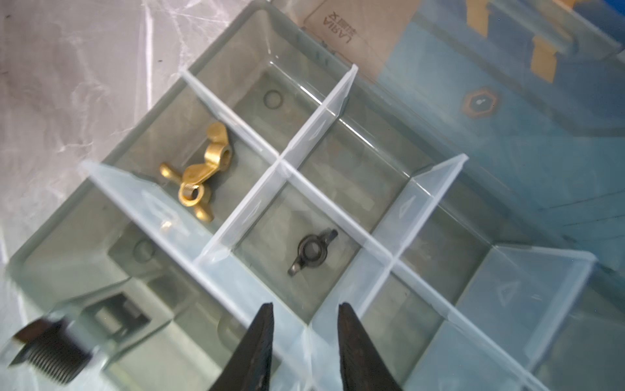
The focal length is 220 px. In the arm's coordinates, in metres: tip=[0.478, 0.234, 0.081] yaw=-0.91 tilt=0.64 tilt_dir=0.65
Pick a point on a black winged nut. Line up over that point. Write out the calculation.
Black winged nut: at (312, 249)
Where the gripper would land: (302, 281)
Gap right in the picture: about 0.007 m
Gap up in the picture: about 0.021 m
Picture right, in the arm's axes = (cos(yaw), sin(yaw)) = (cos(-0.91), sin(-0.91)) = (0.614, -0.790)
Picture up, in the arm's axes = (-sin(yaw), cos(yaw)) = (0.790, 0.614)
Move = gap right * picture right + gap up * picture up = 0.007 * (0.614, -0.790) + 0.021 * (0.790, 0.614) = (0.021, 0.007) m
New position = tip + move = (0.478, 0.234) + (0.021, 0.007) = (0.499, 0.241) m
Length of the move = sqrt(0.021^2 + 0.007^2) = 0.022 m
Lined up already (within 0.02 m)? 0.022 >= 0.02, so no
